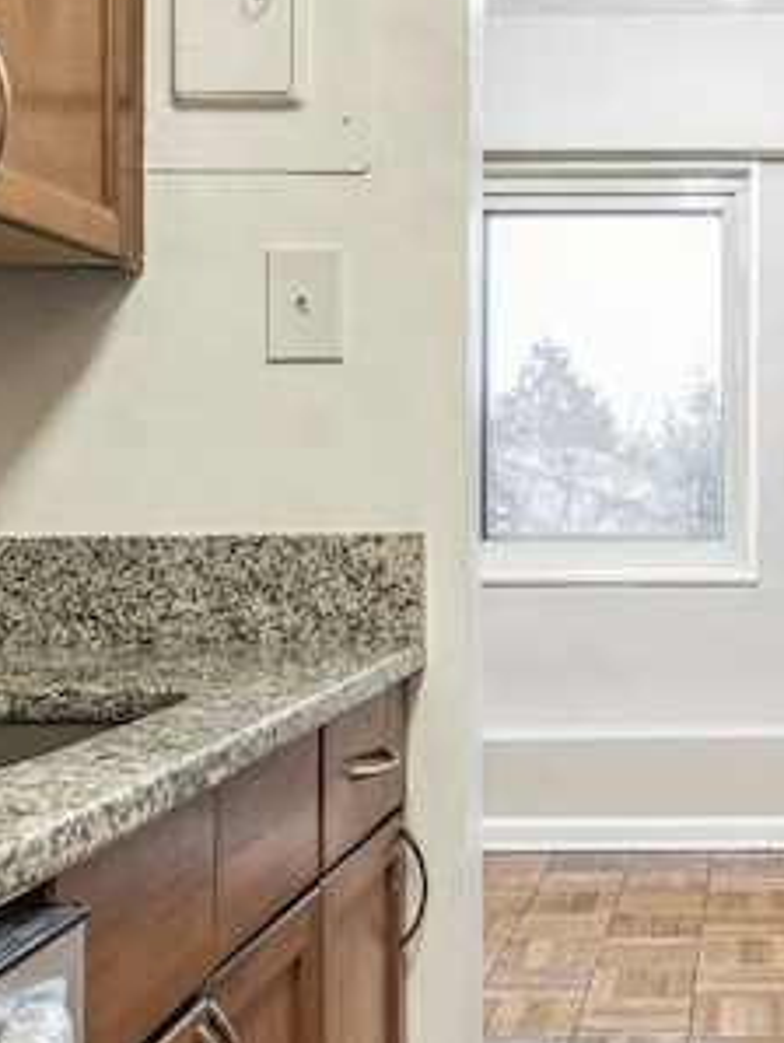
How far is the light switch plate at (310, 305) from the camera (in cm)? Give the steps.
Opposite edges: (304, 246), (304, 364)
Real span ≈ 13.5 cm
Apparent span = 364 - 246 = 118 px
Focal length ≈ 1500 px
Depth = focal length * real span / apparent span = 1500 * 13.5 / 118 = 171.6 cm
